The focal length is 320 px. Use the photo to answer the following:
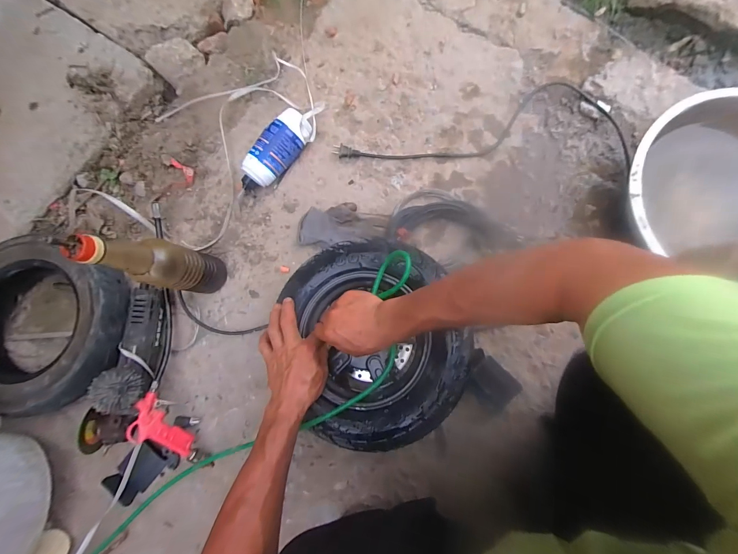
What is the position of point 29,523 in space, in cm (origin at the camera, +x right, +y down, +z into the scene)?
(-57.8, 41.9, 55.0)

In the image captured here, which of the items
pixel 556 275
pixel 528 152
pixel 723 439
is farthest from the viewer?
pixel 528 152

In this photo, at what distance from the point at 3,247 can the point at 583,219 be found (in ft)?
3.907

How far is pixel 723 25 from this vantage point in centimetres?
71.8

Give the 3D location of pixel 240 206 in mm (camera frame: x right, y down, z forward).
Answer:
(-267, -145, 670)

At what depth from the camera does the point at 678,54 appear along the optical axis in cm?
74.5

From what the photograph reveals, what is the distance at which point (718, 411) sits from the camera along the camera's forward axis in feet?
0.519

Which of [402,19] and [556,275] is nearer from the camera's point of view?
[556,275]

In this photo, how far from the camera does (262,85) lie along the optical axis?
707 millimetres

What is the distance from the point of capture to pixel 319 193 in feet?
2.208

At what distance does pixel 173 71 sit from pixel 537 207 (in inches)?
33.48

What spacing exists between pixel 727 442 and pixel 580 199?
2.002 feet

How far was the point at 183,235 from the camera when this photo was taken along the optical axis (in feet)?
2.228

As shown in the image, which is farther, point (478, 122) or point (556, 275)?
point (478, 122)

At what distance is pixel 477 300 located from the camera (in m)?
0.331

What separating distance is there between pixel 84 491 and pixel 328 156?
0.831 m

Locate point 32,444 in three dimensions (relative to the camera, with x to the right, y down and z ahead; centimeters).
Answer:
(-64.4, 32.0, 61.8)

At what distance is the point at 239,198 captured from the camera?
2.171 feet

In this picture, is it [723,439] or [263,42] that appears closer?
[723,439]

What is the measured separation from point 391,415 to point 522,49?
0.806 metres

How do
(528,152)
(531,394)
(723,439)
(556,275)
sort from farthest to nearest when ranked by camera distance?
(528,152)
(531,394)
(556,275)
(723,439)

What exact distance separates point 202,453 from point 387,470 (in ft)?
1.145

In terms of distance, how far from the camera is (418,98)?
70.1 centimetres
